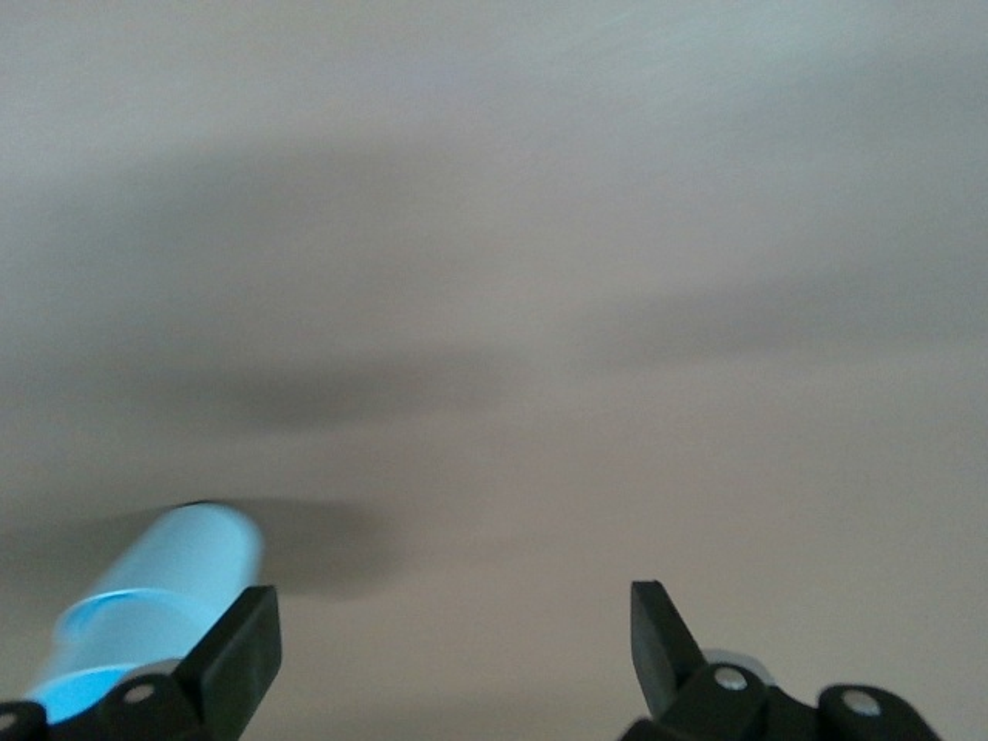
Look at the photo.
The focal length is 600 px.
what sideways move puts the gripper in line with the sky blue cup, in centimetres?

About 14.9 cm to the left, I think.

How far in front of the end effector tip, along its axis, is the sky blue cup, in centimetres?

Close to 12.9 cm.

